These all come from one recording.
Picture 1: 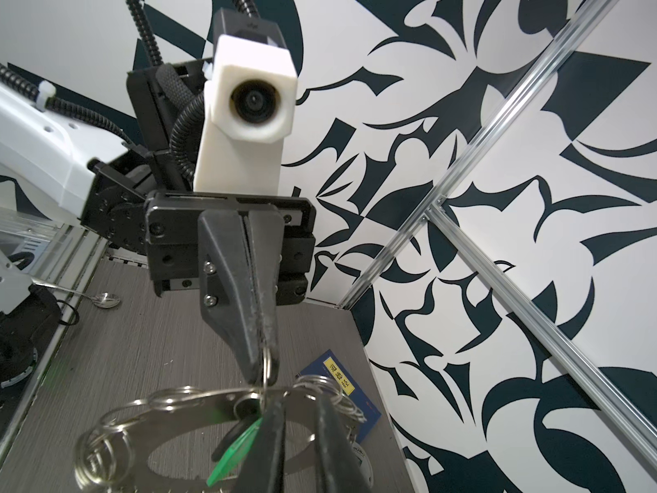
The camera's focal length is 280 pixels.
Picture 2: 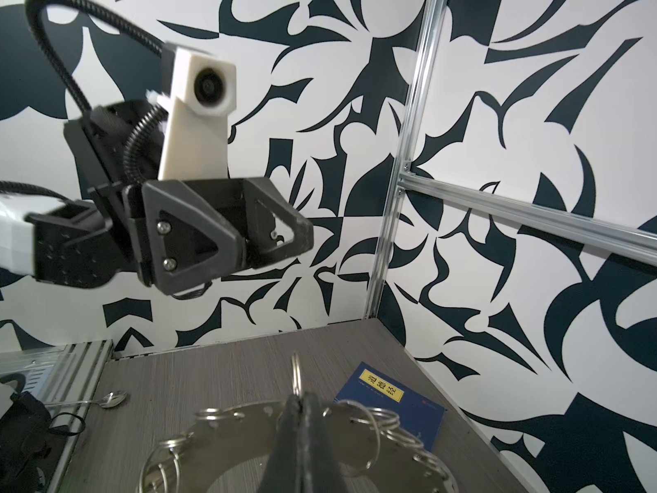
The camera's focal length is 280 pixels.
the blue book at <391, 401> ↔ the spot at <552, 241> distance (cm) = 39.9
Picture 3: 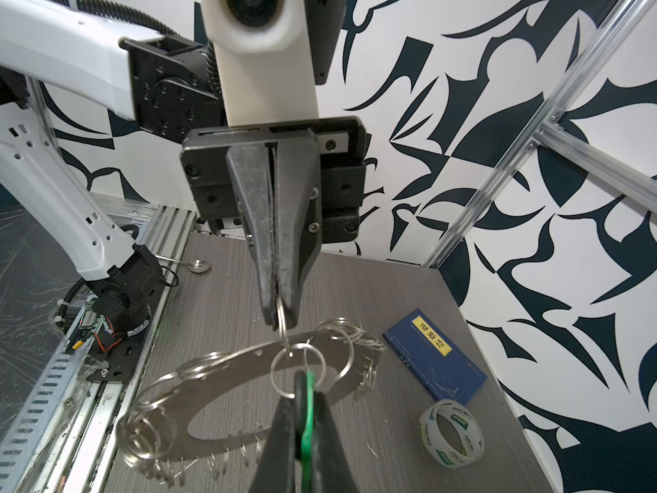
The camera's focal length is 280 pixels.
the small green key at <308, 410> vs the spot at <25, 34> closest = small green key at <308, 410>
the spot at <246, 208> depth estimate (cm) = 11.7
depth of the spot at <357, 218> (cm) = 17.4
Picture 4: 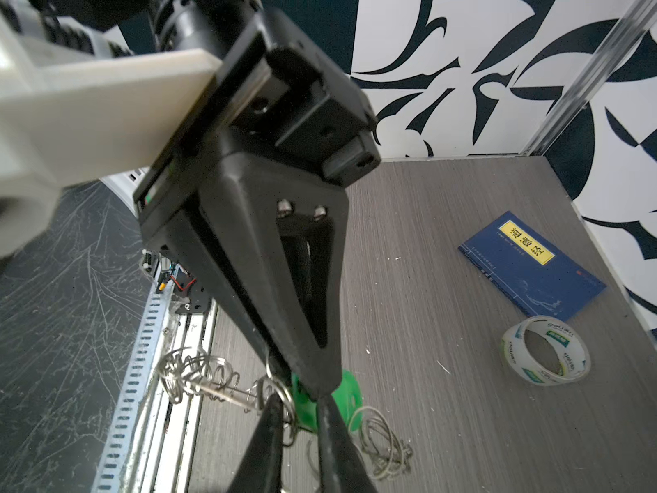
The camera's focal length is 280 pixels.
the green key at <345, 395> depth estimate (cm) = 11.6
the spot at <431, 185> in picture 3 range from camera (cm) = 75.0
